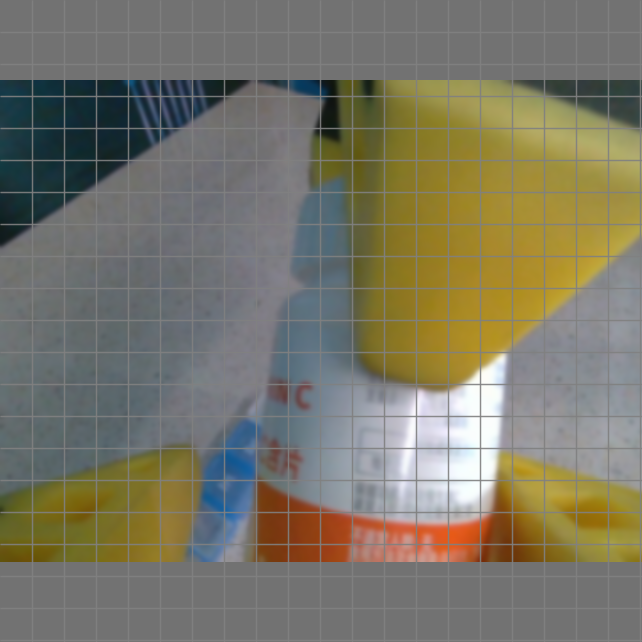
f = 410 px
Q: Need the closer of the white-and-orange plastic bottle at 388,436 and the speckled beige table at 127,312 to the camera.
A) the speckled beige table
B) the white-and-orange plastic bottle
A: B) the white-and-orange plastic bottle
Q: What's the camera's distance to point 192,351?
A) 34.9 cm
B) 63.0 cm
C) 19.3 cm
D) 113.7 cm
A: A) 34.9 cm
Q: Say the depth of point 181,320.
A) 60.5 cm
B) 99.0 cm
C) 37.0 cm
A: C) 37.0 cm
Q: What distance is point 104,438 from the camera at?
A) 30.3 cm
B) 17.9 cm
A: A) 30.3 cm
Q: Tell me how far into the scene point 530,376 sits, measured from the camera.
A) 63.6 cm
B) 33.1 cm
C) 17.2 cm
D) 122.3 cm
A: B) 33.1 cm
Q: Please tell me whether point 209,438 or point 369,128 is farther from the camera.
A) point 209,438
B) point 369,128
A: A) point 209,438
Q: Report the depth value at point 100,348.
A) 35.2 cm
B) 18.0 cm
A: A) 35.2 cm
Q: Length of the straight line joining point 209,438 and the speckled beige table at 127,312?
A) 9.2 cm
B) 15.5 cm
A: B) 15.5 cm
